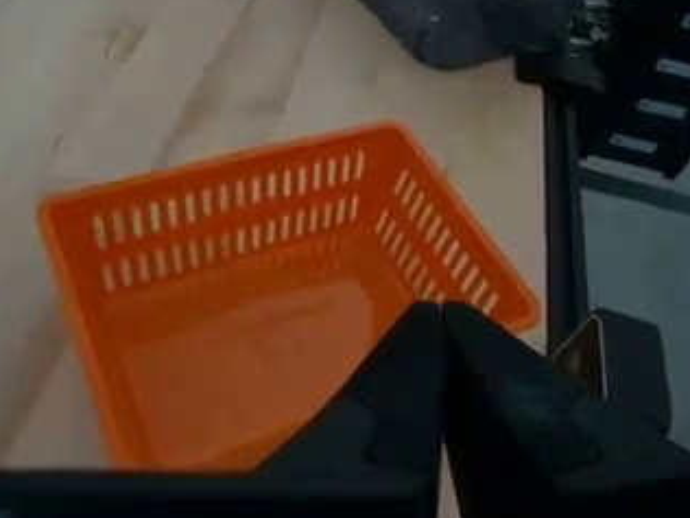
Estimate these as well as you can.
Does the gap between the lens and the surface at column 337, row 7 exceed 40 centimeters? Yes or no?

yes

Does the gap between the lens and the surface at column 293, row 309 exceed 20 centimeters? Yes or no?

yes

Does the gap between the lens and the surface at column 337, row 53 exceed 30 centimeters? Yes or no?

yes

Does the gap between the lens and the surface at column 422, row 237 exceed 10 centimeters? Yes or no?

yes

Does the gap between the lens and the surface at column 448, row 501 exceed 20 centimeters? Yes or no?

yes

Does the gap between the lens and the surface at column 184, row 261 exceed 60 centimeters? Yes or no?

no

